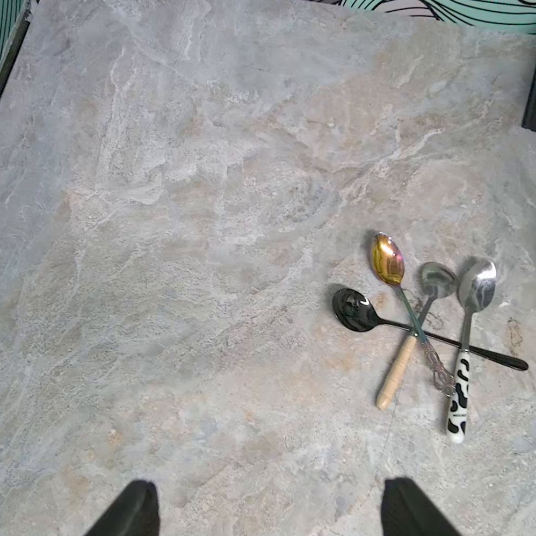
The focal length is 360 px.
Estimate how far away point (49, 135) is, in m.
0.407
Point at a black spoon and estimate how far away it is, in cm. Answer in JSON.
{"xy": [354, 311], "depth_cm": 35.5}
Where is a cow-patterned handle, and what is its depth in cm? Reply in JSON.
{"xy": [462, 387], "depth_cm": 33.9}
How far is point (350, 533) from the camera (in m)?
0.301
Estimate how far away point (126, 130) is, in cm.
41.7
